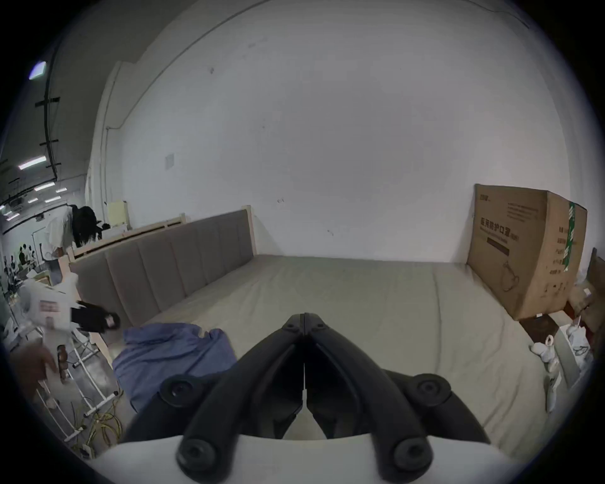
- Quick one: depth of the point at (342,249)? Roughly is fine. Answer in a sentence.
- I'd estimate 1.13 m.
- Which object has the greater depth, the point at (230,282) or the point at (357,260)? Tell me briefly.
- Probably the point at (357,260).
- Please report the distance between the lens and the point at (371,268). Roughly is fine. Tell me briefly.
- 0.94 m.
